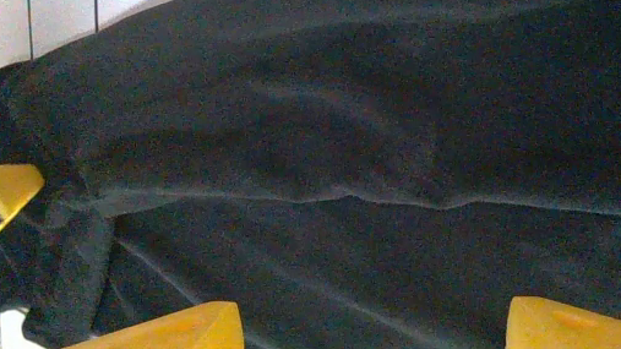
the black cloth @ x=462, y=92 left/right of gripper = right
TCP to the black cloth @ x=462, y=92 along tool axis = 4 inches
